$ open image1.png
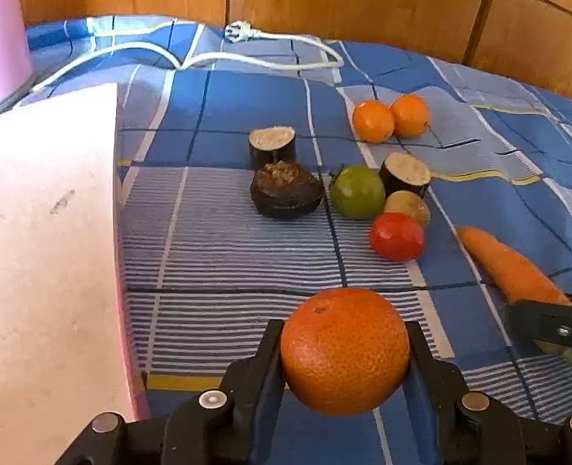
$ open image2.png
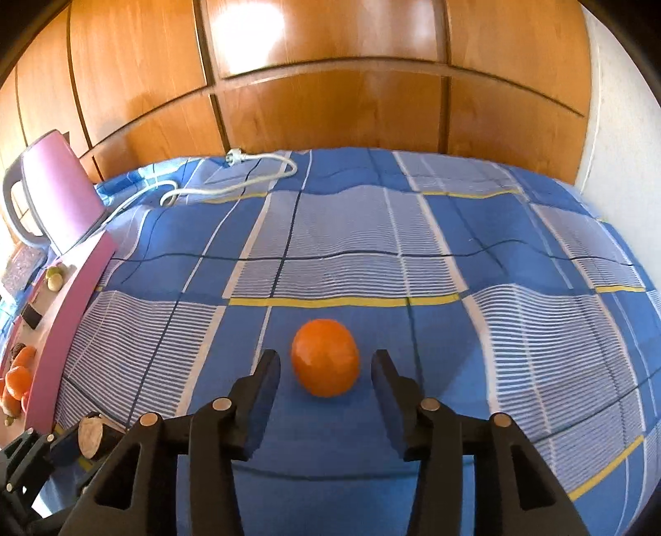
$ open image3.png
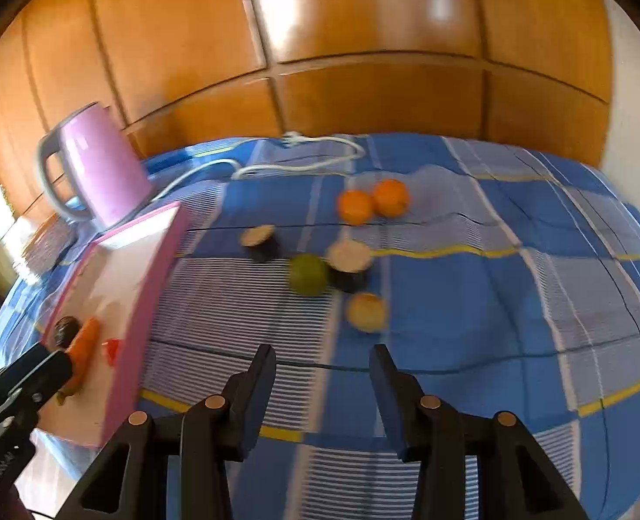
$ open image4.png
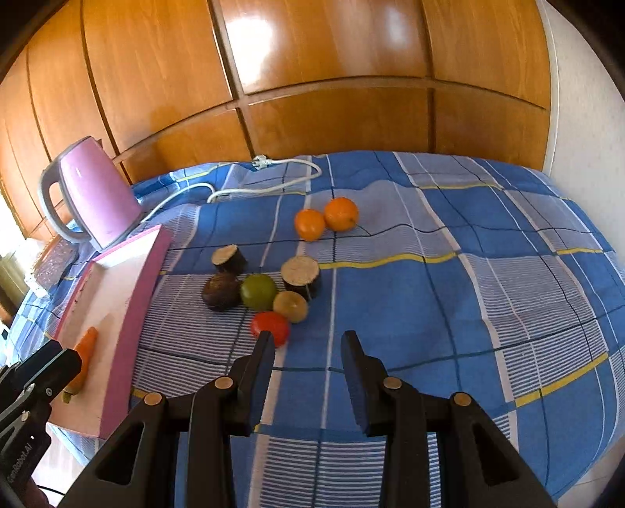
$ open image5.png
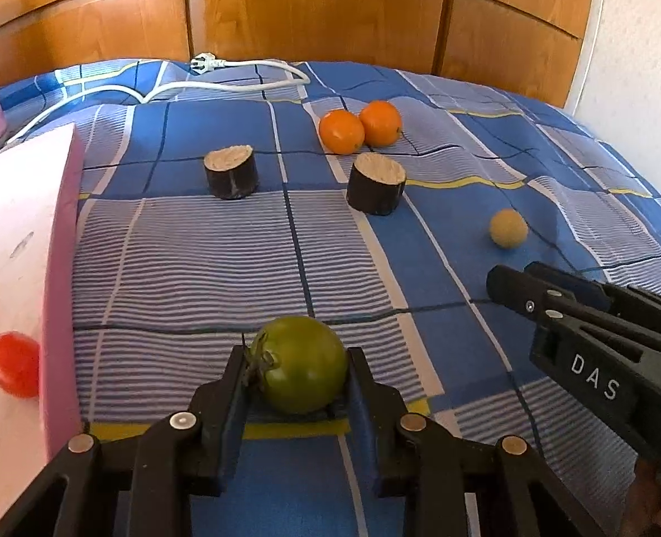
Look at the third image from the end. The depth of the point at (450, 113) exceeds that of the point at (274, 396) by 256 mm.
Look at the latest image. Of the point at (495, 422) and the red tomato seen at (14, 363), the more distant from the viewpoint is the point at (495, 422).
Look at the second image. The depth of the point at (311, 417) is 114 mm.
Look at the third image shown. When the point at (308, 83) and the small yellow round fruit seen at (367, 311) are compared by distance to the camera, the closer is the small yellow round fruit seen at (367, 311).
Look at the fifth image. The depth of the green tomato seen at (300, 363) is 101 mm.
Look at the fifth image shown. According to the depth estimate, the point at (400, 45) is 455 mm from the camera.
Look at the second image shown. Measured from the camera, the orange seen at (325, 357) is 111 mm away.
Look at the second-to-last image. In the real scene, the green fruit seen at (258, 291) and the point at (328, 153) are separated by 386 mm, point to point.
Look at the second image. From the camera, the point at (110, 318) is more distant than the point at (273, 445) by 68 mm.
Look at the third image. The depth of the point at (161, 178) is 502 mm.
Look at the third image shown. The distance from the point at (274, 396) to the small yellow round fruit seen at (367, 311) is 80 mm.
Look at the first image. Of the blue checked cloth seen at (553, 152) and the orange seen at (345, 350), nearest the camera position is the orange.
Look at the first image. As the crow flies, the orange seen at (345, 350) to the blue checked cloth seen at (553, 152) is 388 mm.
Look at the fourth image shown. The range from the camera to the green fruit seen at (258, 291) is 197 mm.
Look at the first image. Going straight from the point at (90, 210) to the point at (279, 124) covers 167 mm.
